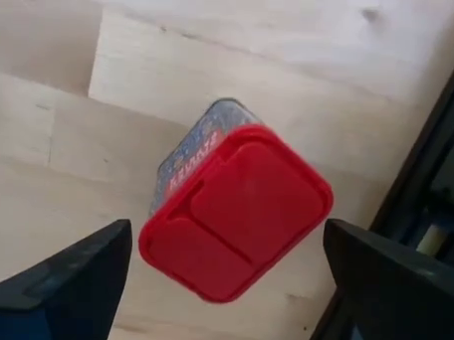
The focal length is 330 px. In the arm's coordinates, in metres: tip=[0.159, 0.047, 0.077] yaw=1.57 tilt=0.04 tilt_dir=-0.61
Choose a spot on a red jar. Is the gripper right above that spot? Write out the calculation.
Red jar: at (233, 211)
Spot straight below the gripper: (235, 228)
Offset right in the picture ≈ -0.001 m
Offset up in the picture ≈ 0.007 m
Picture right, in the arm's axes = (cos(yaw), sin(yaw)) = (cos(1.57), sin(1.57)) = (0.001, 1.000)
Picture up, in the arm's axes = (-sin(yaw), cos(yaw)) = (-1.000, 0.001)
Move = offset right * picture right + offset up * picture up = -0.001 * (0.001, 1.000) + 0.007 * (-1.000, 0.001) = (-0.007, -0.001) m
New position = tip + move = (0.159, 0.047) + (-0.007, -0.001) = (0.152, 0.046) m
Length of the move = sqrt((-0.007)^2 + (-0.001)^2) = 0.007 m
Lined up (within 0.02 m)? 0.007 < 0.02, so yes
